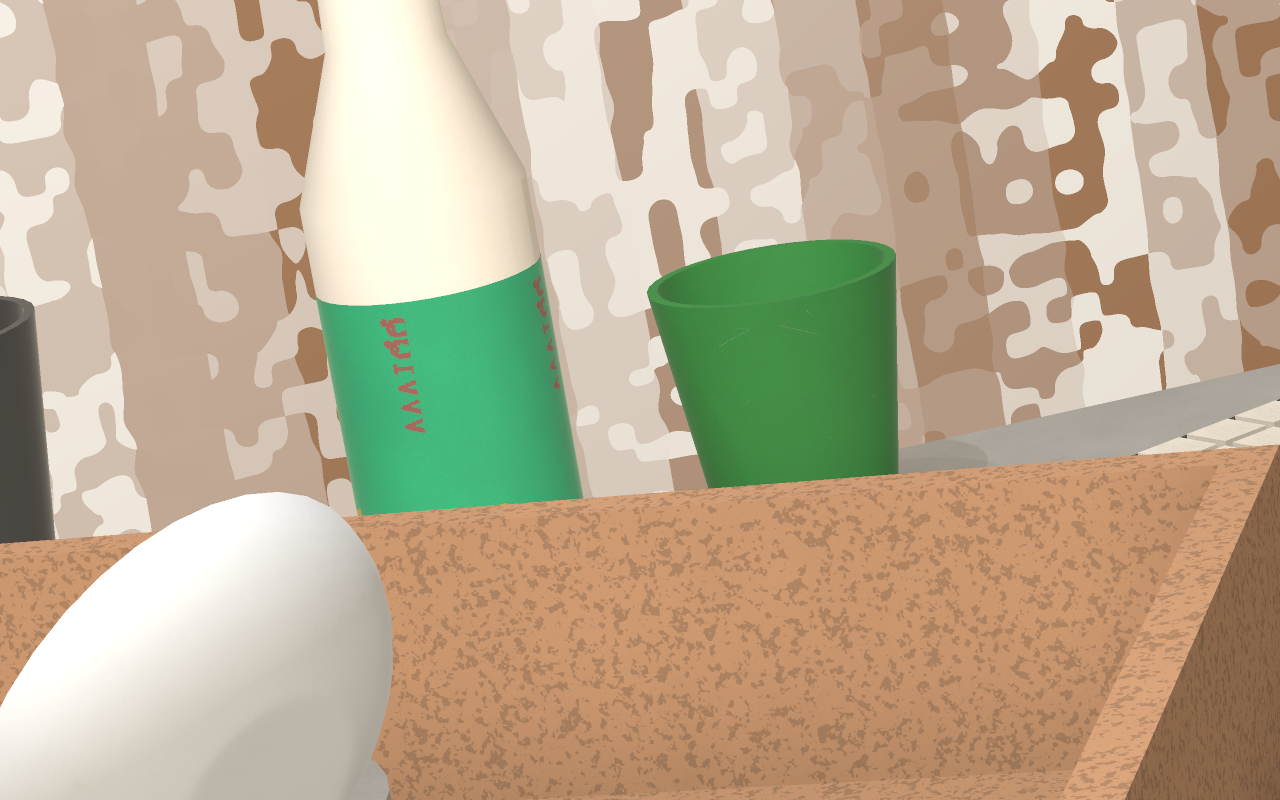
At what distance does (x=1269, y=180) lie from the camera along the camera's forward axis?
61.15 inches

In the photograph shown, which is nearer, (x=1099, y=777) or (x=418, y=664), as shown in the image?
(x=1099, y=777)

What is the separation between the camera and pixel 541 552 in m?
0.963

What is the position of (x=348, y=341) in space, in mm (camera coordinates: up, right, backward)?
(15, -75, -1038)

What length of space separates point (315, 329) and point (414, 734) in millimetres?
512

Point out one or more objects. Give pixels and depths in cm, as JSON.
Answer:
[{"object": "cup", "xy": [786, 360], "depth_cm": 112.0}]

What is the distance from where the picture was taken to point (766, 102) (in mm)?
1502

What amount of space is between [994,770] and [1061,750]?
0.017m

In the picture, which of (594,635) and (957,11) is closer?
(594,635)

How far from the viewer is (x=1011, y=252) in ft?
5.040

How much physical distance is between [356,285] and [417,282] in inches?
0.66

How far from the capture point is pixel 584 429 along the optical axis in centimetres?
151.4

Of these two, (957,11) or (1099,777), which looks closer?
(1099,777)

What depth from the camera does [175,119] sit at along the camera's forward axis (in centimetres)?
145.5

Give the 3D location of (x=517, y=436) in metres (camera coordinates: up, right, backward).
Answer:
(-0.009, -0.032, -1.040)

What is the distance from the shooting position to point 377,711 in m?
0.786

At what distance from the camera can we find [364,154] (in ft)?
3.357

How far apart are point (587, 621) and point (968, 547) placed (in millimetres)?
97
